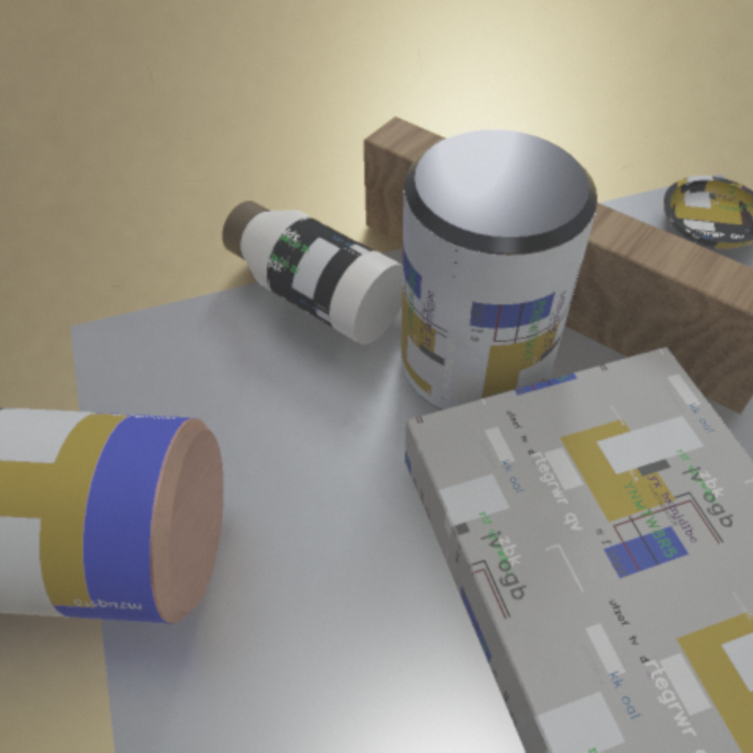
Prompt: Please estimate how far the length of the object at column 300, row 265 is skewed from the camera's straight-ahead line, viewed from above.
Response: 51°

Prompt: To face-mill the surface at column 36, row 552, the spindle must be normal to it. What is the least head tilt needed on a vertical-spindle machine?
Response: 48°

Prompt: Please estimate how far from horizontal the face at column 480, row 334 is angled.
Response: 90°

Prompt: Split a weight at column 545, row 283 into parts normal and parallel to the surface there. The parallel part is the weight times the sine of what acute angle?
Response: 90°

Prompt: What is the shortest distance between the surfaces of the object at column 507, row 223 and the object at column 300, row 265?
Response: 11 mm

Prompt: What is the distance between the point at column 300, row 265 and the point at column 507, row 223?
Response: 125 mm

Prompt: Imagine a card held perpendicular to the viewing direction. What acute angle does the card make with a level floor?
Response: 38°

